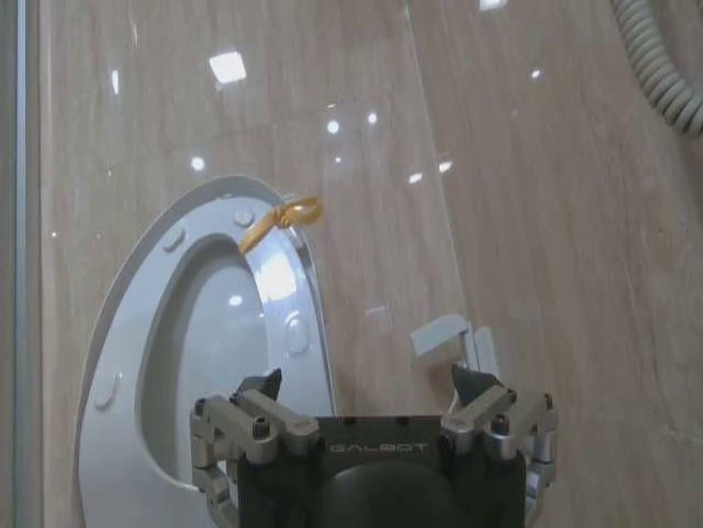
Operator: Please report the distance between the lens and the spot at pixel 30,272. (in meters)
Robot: Approx. 0.897 m.
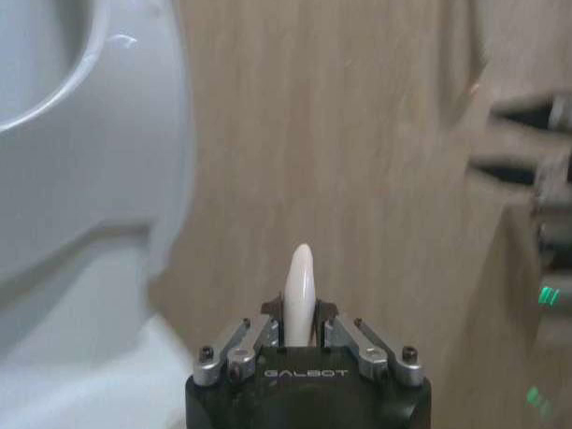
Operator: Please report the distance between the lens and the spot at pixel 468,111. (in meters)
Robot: Approx. 0.436 m.
